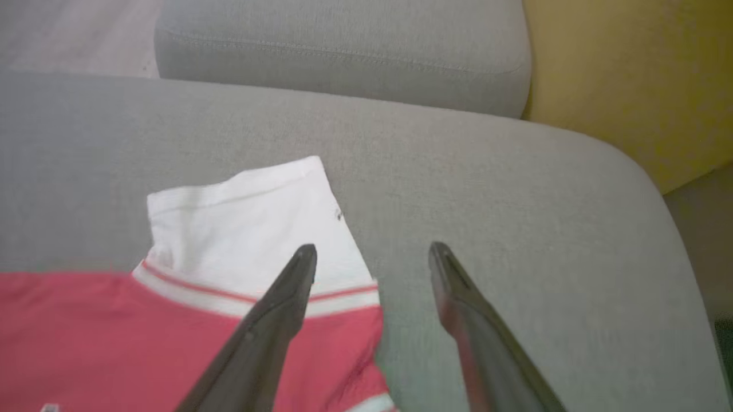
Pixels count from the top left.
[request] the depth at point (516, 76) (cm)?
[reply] About 38.6 centimetres.
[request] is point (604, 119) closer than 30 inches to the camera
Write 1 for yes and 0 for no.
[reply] 1
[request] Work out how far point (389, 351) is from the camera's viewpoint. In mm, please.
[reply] 181 millimetres, roughly.
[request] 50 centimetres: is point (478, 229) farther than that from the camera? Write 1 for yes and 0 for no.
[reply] 0
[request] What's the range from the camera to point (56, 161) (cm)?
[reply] About 21.8 centimetres.
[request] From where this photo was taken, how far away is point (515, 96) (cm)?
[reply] About 40.1 centimetres from the camera.
